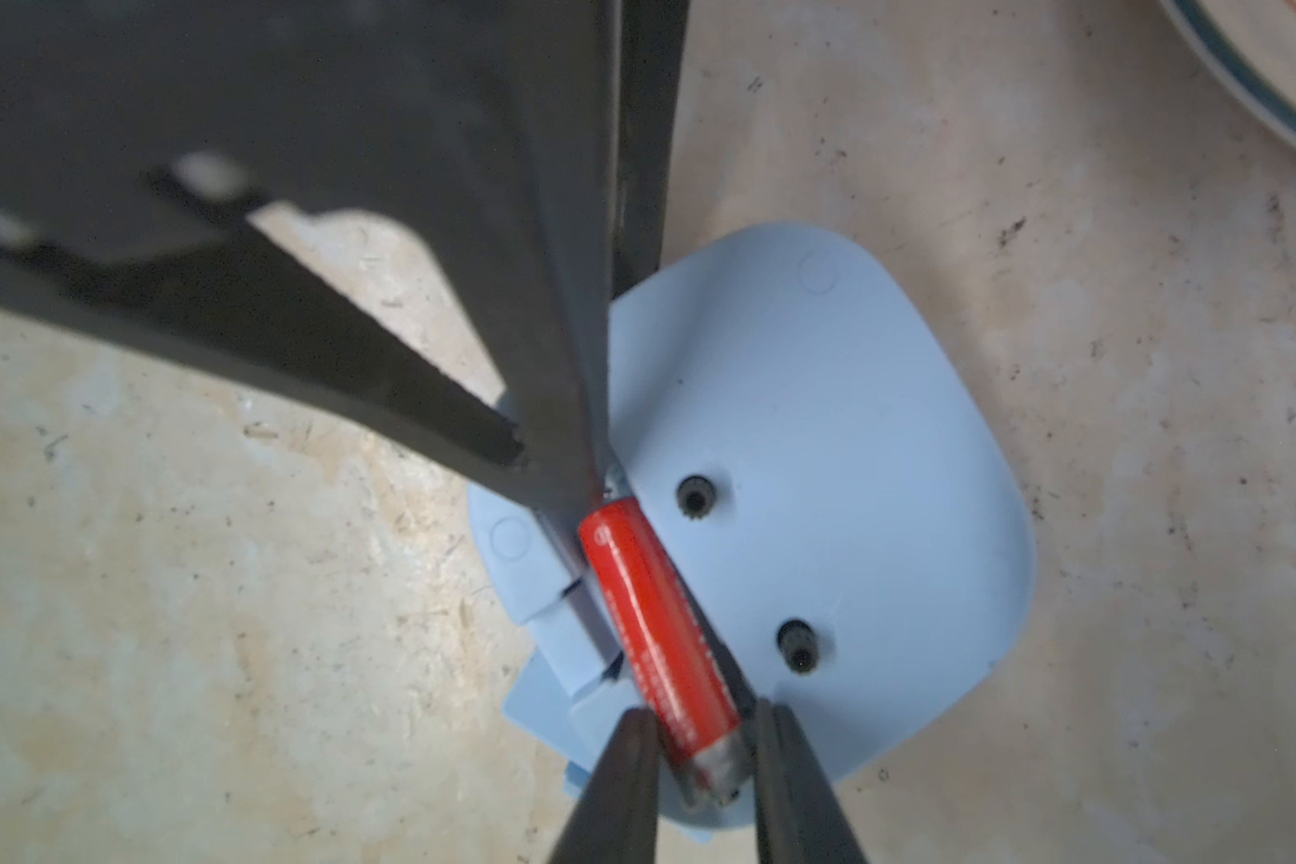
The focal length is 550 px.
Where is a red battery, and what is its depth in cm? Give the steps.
Pixel: (672, 663)
Opposite edges: (630, 668), (703, 637)
Span in pixels = sqrt((703 - 630)**2 + (668 - 637)**2) = 79 px
Physical span ~ 1.3 cm
Distance from the camera = focal length * physical span / span in pixels = 550 * 1.3 / 79 = 9.1 cm
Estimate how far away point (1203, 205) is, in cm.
13.5
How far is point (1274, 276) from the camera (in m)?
0.14
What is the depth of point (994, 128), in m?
0.14
